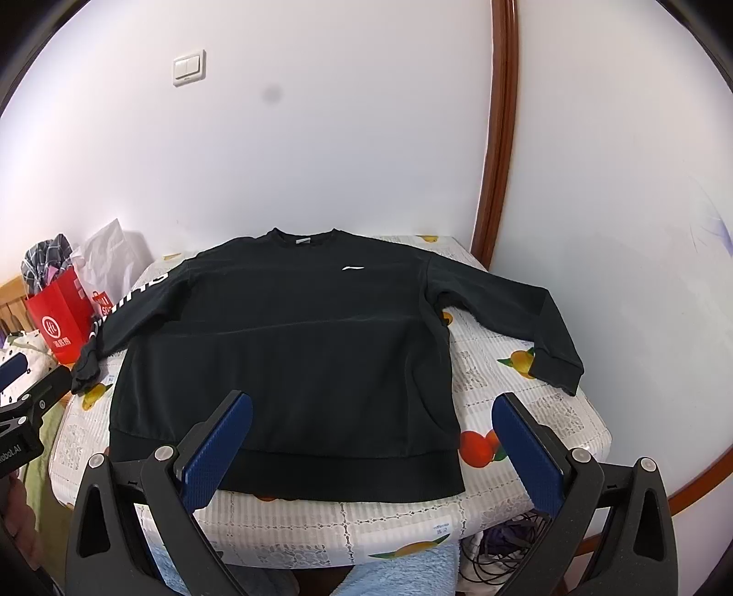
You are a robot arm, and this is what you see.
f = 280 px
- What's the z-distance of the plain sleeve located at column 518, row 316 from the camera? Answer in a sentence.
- I'd estimate 48.8 cm.
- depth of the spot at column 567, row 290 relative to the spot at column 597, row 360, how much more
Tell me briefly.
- Something like 8.2 cm.
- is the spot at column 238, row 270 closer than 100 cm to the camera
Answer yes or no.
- yes
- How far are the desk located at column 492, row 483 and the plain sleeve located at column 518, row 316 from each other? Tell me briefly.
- Straight line: 32.9 cm.
